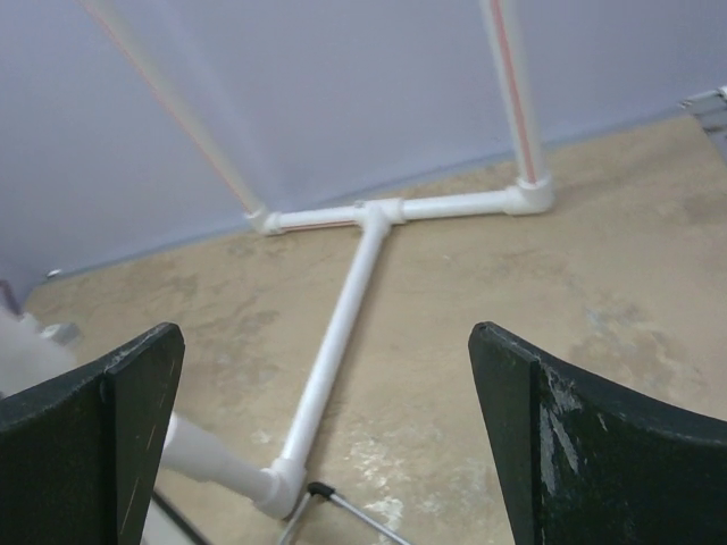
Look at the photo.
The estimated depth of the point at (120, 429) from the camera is 10.0 centimeters.
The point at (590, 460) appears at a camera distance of 8.2 centimeters.
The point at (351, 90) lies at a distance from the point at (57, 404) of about 60.8 centimeters.
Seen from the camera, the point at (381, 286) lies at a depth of 58.3 centimeters.
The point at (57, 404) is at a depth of 8.0 centimeters.
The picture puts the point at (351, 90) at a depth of 63.1 centimeters.
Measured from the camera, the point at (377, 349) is 52.8 centimeters away.
